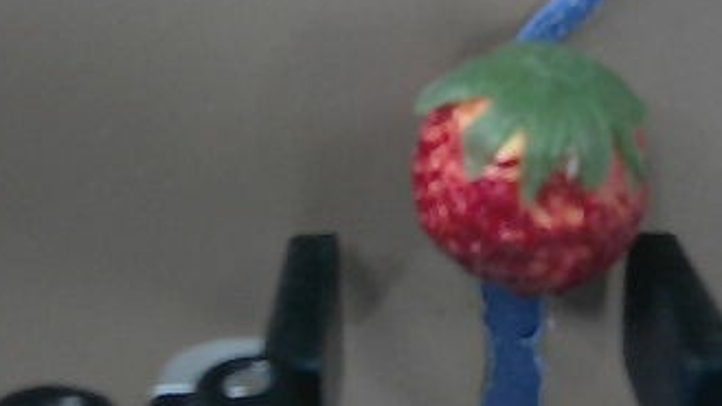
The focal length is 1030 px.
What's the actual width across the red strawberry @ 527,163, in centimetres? 2.9 cm
